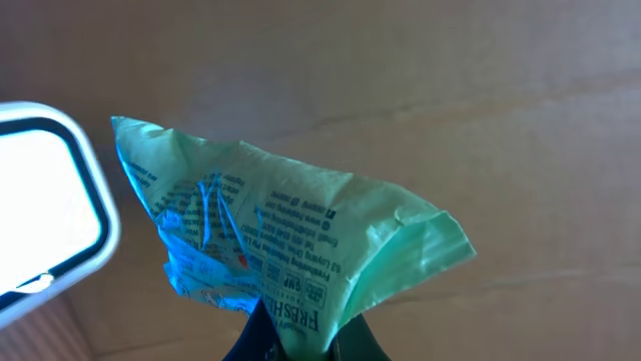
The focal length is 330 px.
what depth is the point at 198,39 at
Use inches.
~8 in
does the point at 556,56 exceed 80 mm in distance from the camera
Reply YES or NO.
YES
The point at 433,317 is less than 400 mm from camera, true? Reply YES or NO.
YES
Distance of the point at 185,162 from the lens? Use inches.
~4 in
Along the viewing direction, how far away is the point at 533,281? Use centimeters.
~23 cm
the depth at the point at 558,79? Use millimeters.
~195 mm
